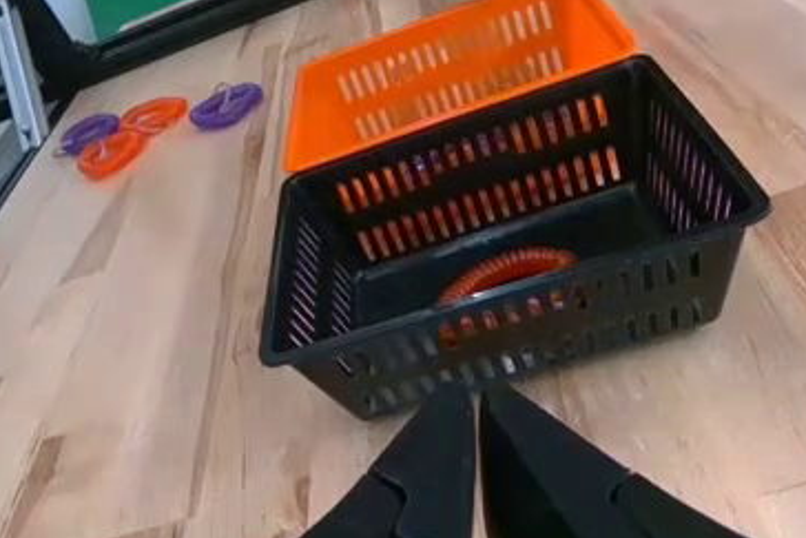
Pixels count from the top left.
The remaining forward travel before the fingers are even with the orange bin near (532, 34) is 30.2 cm.
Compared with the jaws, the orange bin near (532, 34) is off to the right.
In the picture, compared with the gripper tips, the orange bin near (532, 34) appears higher.
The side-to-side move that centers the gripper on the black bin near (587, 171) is 6.3 cm right.
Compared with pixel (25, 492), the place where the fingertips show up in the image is higher.
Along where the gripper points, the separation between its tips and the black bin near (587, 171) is 20.1 cm.
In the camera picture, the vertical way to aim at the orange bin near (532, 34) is up.
